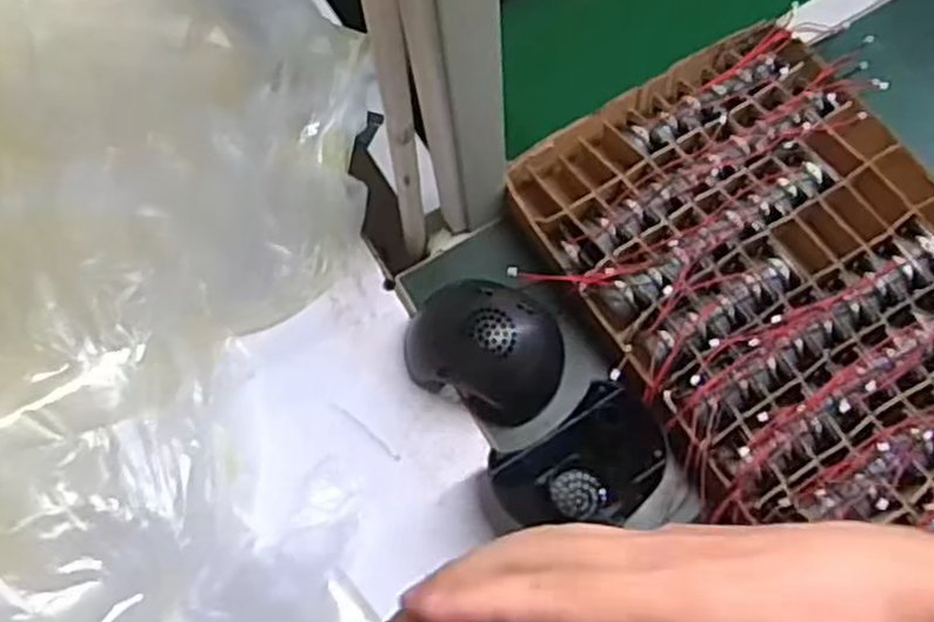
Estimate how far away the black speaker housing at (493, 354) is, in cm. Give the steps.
Edges: (419, 309), (558, 388)
Actual span ≈ 13.1 cm
Span in pixels = √((558 − 419)² + (388 − 309)²) = 160 px
Focal length ≈ 840 px
Distance = focal length × actual span ÷ span in pixels = 840 × 13.1 ÷ 160 = 68.8 cm
